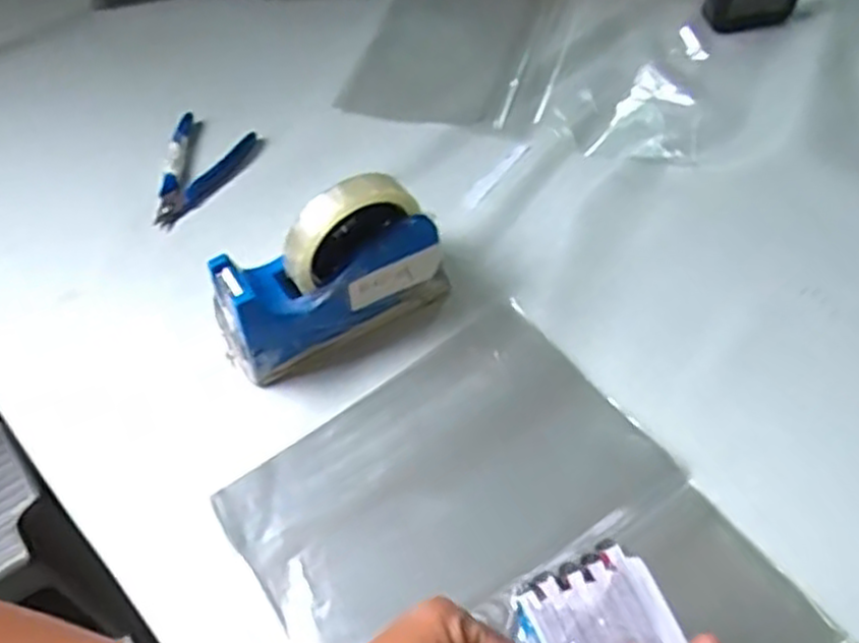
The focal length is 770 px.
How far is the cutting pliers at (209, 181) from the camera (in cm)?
64.8
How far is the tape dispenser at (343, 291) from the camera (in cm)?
52.6
